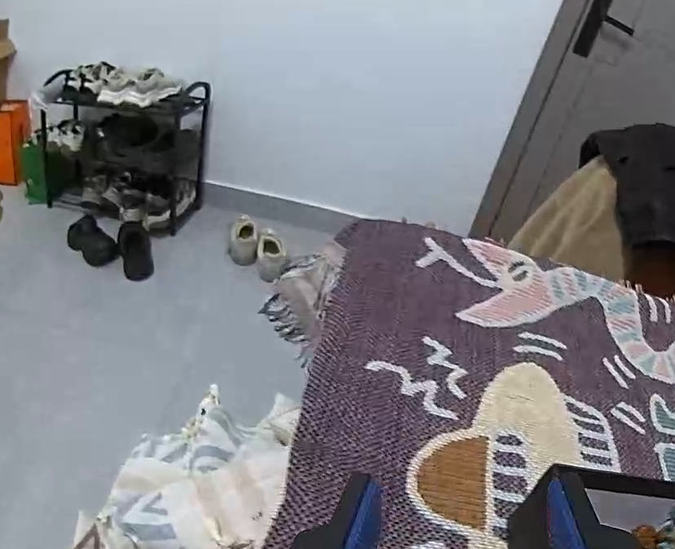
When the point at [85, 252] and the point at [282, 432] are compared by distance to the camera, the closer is the point at [282, 432].
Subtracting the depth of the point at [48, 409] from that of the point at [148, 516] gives -71.7 cm.
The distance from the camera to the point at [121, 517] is 36.5 cm.
